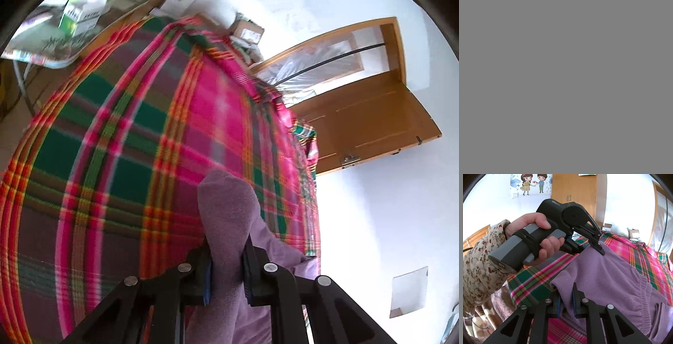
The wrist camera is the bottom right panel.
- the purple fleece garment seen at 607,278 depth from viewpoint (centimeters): 14.3
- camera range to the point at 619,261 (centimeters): 17.7
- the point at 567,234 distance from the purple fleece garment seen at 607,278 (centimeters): 11.3
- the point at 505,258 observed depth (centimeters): 6.2
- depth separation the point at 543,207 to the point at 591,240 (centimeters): 6.2
